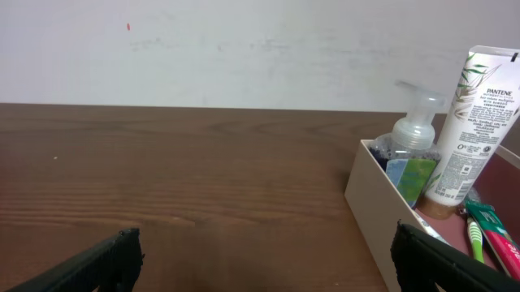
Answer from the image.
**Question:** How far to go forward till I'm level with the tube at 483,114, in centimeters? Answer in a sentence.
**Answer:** The remaining forward travel before the fingers are even with the tube at 483,114 is 19.2 cm.

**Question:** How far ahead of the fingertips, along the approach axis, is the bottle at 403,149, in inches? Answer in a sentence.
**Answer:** Along the tool axis, the bottle at 403,149 sits beyond the tool tip by 7.4 in.

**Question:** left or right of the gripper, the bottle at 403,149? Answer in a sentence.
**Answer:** Relative to the gripper, the bottle at 403,149 is on the right.

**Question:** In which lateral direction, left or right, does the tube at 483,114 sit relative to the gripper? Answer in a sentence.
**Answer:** To grasp the tube at 483,114, the jaws have to slide right.

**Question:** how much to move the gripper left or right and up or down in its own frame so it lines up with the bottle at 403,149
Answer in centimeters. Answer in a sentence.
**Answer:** The in-plane displacement from the gripper axis to the bottle at 403,149 amounts to 15.5 cm to the right and 5.8 cm down.

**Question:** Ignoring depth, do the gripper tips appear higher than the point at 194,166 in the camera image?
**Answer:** No.

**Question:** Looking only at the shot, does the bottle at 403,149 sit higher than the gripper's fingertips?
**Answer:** Yes.

